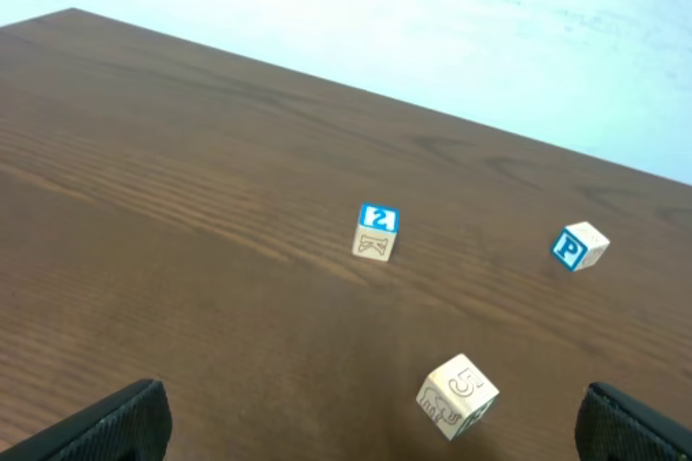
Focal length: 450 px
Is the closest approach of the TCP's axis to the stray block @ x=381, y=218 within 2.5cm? No.
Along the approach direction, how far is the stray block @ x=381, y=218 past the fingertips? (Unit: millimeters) 240
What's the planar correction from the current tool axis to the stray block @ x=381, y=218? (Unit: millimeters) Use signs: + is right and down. [8, 56]
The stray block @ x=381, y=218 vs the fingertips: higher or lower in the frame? Higher.
